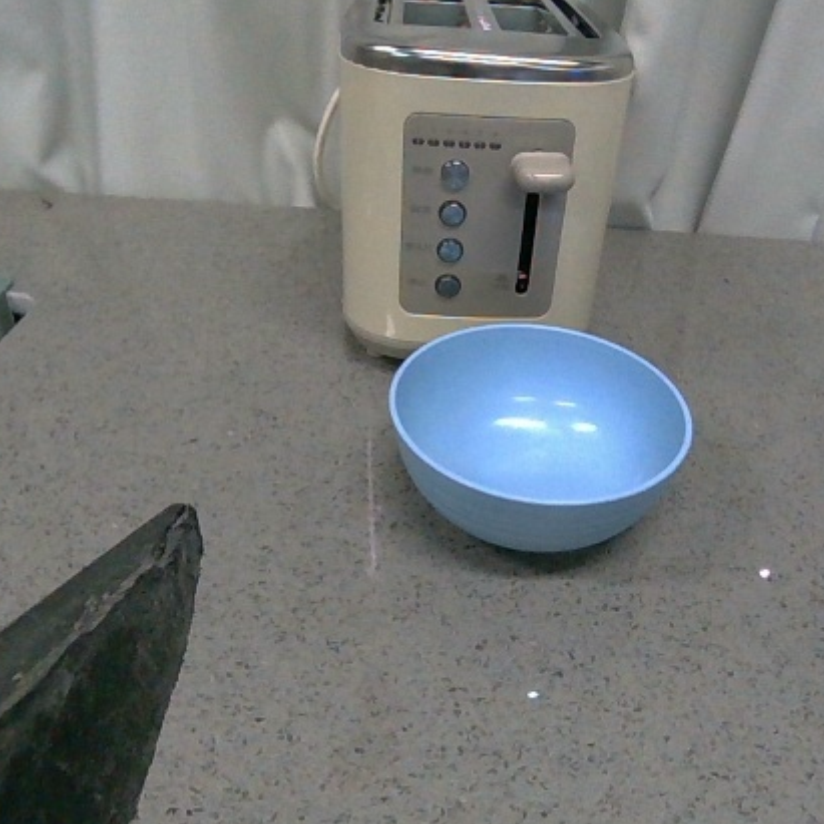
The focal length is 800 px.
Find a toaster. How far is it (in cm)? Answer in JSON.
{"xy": [484, 95], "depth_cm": 39.1}
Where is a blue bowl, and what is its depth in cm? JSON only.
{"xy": [542, 436], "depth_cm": 42.3}
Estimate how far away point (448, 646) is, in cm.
31.8
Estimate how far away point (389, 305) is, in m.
0.453
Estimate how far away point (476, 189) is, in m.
0.415
